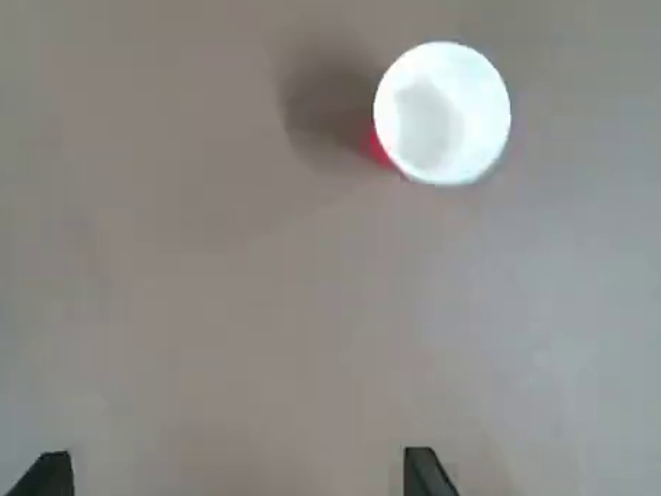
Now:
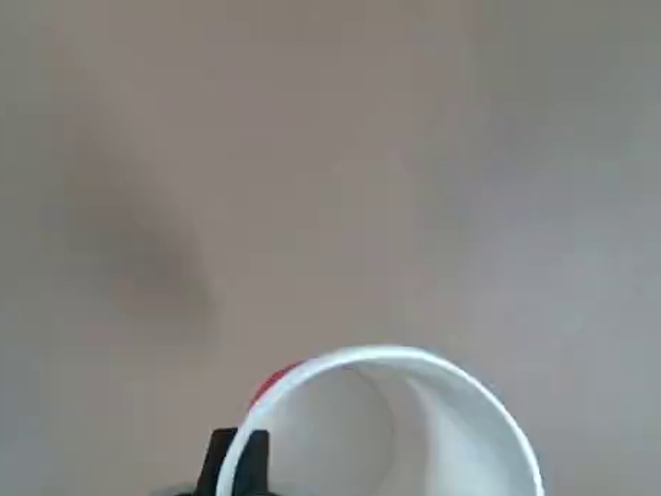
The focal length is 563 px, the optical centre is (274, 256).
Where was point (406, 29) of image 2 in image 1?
[216, 49]
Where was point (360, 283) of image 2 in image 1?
[191, 255]
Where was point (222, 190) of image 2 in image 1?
[75, 184]
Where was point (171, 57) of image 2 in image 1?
[30, 79]
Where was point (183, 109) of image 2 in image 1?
[41, 120]
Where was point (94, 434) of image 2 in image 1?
out of view
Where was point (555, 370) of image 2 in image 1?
[359, 321]
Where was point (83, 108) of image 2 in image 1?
out of view
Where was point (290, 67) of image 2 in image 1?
[125, 83]
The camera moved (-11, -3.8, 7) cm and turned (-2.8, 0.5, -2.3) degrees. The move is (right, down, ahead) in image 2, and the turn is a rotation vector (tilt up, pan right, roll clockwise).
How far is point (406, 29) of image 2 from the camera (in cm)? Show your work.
In image 1: (216, 49)
Lens distortion: small
With the camera's turn undone = (216, 49) rotated by (2.8, -0.5, 2.3) degrees = (219, 15)
Disparity in x = 219 - 406 = -187 px
Pixels from centre = 219 - 274 = -55 px
Depth = (focal length * move right - pixels from centre * move ahead) / disparity = (563 * (-11) - (-55) * 7) / (-187) = (-6193 - (-385)) / (-187) = -5808 / (-187) = 31.1 cm
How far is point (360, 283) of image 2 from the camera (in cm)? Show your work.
In image 1: (191, 255)
Lens distortion: small
With the camera's turn undone = (191, 255) rotated by (2.8, -0.5, 2.3) degrees = (187, 224)
Disparity in x = 187 - 360 = -173 px
Pixels from centre = 187 - 274 = -87 px
Depth = (focal length * move right - pixels from centre * move ahead) / disparity = (563 * (-11) - (-87) * 7) / (-173) = (-6193 - (-609)) / (-173) = -5584 / (-173) = 32.3 cm
